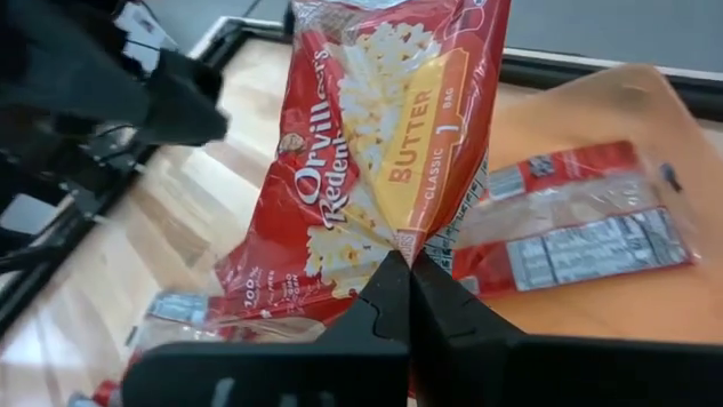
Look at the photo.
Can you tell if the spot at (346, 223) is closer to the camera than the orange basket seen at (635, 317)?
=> Yes.
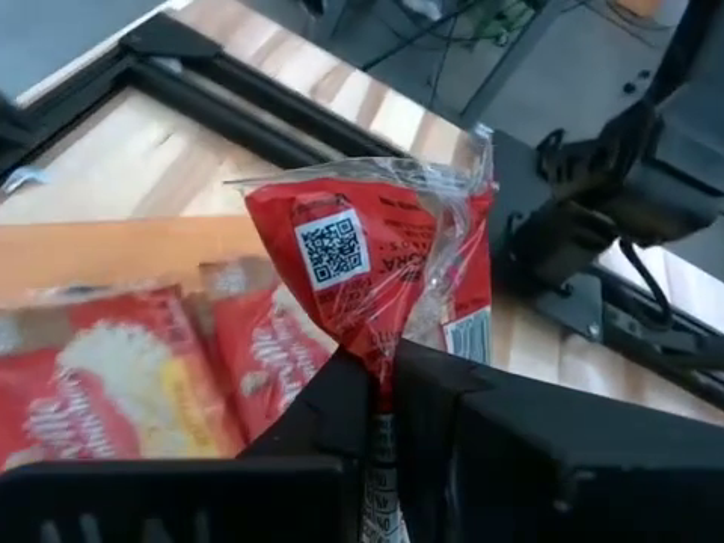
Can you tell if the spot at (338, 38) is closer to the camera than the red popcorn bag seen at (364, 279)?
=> No.
